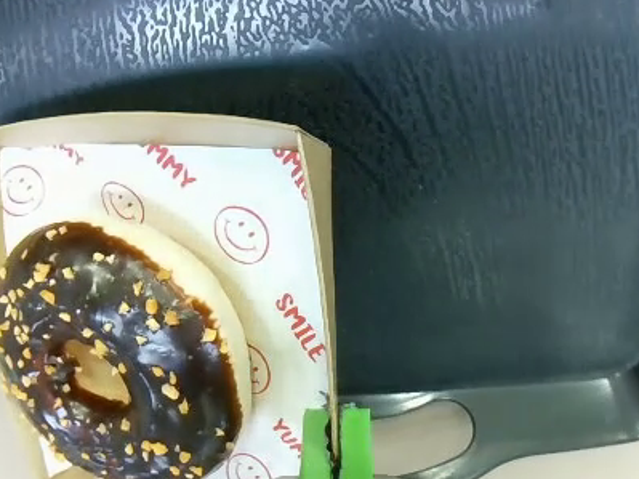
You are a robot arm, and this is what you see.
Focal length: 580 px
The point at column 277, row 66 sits 17.6 centimetres from the camera.
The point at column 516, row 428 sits 21.8 centimetres from the camera.
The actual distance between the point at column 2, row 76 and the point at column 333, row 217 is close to 12.8 centimetres.
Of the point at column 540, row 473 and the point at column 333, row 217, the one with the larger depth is the point at column 540, row 473.
